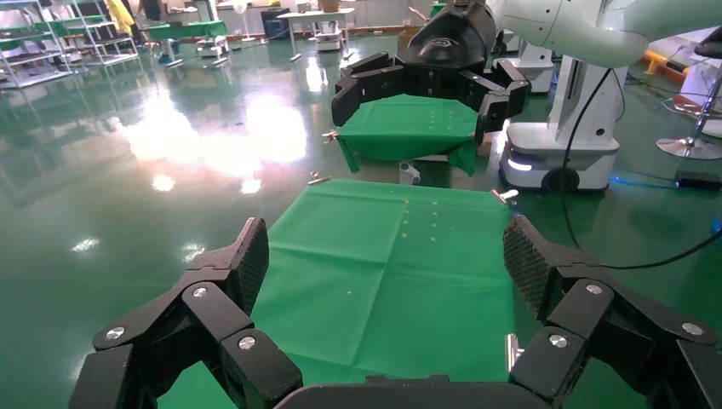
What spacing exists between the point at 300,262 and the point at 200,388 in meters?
0.34

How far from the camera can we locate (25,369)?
1567 mm

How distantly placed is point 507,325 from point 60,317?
209.3cm

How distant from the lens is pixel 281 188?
284.7 cm

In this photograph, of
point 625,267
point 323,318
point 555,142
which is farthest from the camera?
point 555,142

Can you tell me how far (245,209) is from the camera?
2.60 m

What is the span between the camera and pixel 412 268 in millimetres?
848

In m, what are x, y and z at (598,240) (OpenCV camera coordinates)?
(1.294, 0.173, 2.007)

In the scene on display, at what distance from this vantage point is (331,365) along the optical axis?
2.117 ft

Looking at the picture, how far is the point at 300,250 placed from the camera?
2.986ft

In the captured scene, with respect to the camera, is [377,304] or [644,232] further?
[644,232]

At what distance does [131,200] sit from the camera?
8.834 feet

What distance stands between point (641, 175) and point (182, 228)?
3.19 m

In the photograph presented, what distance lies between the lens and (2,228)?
2.39m

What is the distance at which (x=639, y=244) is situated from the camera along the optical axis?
6.492 ft

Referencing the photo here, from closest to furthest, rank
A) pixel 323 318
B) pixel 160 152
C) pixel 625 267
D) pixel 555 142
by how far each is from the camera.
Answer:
pixel 323 318, pixel 625 267, pixel 555 142, pixel 160 152

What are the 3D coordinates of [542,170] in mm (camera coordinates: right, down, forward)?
(1177, -249, 2401)

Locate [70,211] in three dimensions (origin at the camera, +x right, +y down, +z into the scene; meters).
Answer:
(-2.038, 0.019, 2.564)

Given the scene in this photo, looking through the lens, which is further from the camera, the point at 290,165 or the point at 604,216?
the point at 290,165

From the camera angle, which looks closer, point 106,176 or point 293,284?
point 293,284

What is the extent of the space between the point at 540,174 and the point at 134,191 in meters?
2.92

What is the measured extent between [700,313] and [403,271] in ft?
5.21

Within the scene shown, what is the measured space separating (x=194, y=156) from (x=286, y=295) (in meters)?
2.92
